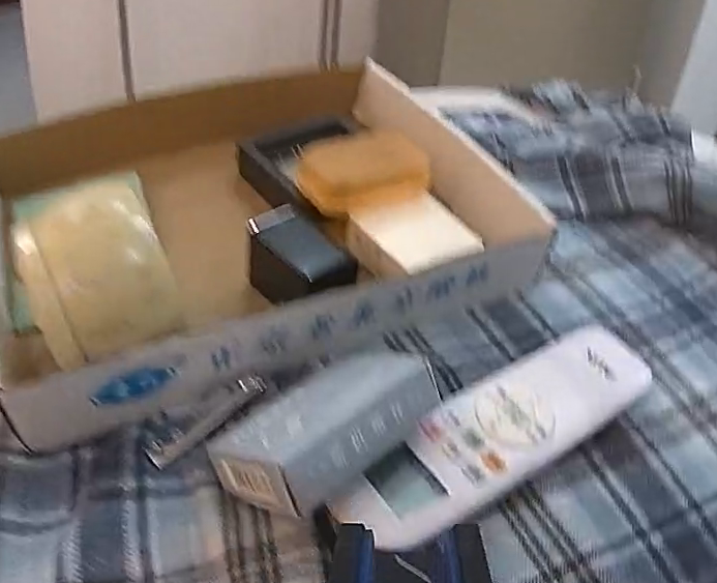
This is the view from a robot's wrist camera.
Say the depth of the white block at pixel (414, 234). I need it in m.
roughly 0.288 m

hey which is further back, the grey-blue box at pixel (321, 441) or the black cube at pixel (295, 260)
the black cube

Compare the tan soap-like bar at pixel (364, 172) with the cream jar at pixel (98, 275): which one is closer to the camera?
the cream jar

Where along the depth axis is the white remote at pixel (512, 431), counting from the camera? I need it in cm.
roughly 21.3 cm

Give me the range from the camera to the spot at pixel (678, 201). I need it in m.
roughly 0.345 m

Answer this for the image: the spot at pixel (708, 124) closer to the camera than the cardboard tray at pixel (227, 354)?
nope

